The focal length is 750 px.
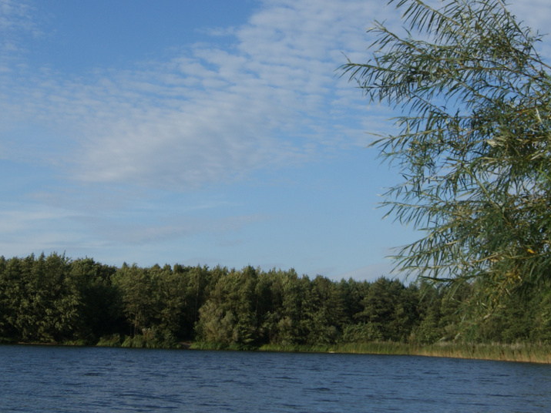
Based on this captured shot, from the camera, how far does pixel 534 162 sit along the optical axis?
24.2ft

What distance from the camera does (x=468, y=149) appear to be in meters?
8.24

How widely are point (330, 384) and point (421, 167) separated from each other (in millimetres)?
42353

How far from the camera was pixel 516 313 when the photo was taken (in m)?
8.82

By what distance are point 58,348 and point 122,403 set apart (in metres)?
49.0

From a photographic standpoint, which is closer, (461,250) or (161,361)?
(461,250)

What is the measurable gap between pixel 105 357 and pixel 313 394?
30940mm

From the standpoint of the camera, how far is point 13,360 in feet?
189

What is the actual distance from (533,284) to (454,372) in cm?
5854

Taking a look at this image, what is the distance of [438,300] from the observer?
8730mm

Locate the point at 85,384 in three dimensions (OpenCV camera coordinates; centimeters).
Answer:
(-1060, 980, 4257)

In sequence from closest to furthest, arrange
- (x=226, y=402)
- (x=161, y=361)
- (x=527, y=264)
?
(x=527, y=264)
(x=226, y=402)
(x=161, y=361)

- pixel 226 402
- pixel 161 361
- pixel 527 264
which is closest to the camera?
pixel 527 264

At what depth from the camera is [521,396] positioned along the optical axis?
1697 inches

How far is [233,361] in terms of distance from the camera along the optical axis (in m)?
70.3

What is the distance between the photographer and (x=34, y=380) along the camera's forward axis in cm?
4305

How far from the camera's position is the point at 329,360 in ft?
259

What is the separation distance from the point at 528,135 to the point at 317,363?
66518 mm

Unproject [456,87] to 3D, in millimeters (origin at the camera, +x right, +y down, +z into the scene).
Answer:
(1945, -1293, 8092)

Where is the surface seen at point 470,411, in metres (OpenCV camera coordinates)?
(8.94, 9.32, 36.20)

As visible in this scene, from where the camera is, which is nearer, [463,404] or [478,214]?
[478,214]

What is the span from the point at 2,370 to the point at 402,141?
4576cm

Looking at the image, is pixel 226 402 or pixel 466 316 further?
pixel 226 402
